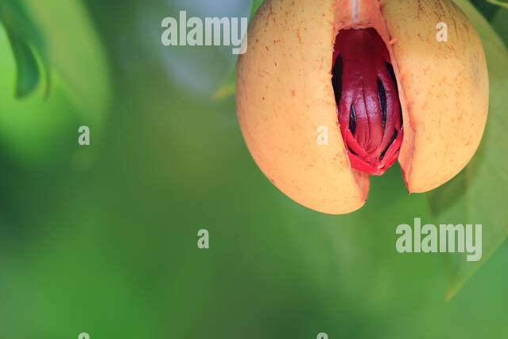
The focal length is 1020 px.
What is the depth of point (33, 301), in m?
0.356
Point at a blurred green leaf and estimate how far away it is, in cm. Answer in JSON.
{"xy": [494, 154], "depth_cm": 30.5}
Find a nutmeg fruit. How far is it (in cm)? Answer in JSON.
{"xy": [358, 82], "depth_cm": 25.8}
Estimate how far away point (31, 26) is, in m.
0.345
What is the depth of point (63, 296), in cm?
35.6
